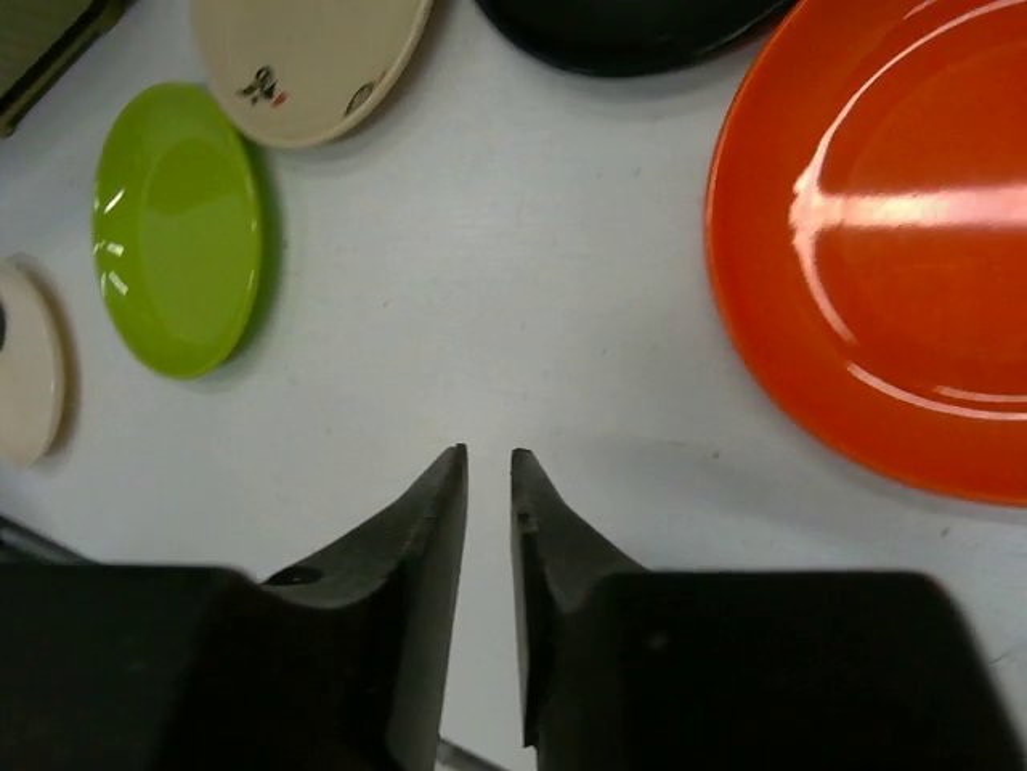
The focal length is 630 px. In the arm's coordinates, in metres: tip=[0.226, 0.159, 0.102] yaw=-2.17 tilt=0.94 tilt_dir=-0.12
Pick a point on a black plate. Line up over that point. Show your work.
Black plate: at (607, 39)
Where the gripper would land: (628, 423)
Offset right in the image ≈ -0.001 m
Offset up in the image ≈ 0.123 m
Image right, in the arm's axes = (cos(yaw), sin(yaw)) = (cos(-2.17), sin(-2.17)) = (-0.564, -0.826)
Image up, in the arm's axes = (-sin(yaw), cos(yaw)) = (0.826, -0.564)
Move = offset right · image right + offset up · image up = -0.001 · (-0.564, -0.826) + 0.123 · (0.826, -0.564) = (0.102, -0.069) m
Target = tip + move = (0.226, 0.159) + (0.102, -0.069) = (0.328, 0.090) m
Distance to move = √(0.102² + (-0.069)²) = 0.123 m
Already lined up (within 0.02 m)? 0.123 ≥ 0.02, so no
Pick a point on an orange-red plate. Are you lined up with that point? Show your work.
Orange-red plate: at (868, 199)
Where the gripper would land: (628, 423)
Offset right in the image ≈ 0.073 m
Offset up in the image ≈ 0.069 m
Image right, in the arm's axes = (cos(yaw), sin(yaw)) = (cos(-2.17), sin(-2.17)) = (-0.564, -0.826)
Image up, in the arm's axes = (-sin(yaw), cos(yaw)) = (0.826, -0.564)
Move = offset right · image right + offset up · image up = 0.073 · (-0.564, -0.826) + 0.069 · (0.826, -0.564) = (0.016, -0.099) m
Target = tip + move = (0.226, 0.159) + (0.016, -0.099) = (0.242, 0.060) m
Distance to move = √(0.016² + (-0.099)²) = 0.100 m
Lined up (within 0.02 m)? 0.100 ≥ 0.02, so no
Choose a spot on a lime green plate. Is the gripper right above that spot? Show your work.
Lime green plate: at (177, 204)
Where the gripper would land: (628, 423)
Offset right in the image ≈ -0.258 m
Offset up in the image ≈ 0.101 m
Image right, in the arm's axes = (cos(yaw), sin(yaw)) = (cos(-2.17), sin(-2.17)) = (-0.564, -0.826)
Image up, in the arm's axes = (-sin(yaw), cos(yaw)) = (0.826, -0.564)
Move = offset right · image right + offset up · image up = -0.258 · (-0.564, -0.826) + 0.101 · (0.826, -0.564) = (0.229, 0.156) m
Target = tip + move = (0.226, 0.159) + (0.229, 0.156) = (0.455, 0.315) m
Distance to move = √(0.229² + 0.156²) = 0.277 m
Lined up (within 0.02 m)? 0.277 ≥ 0.02, so no
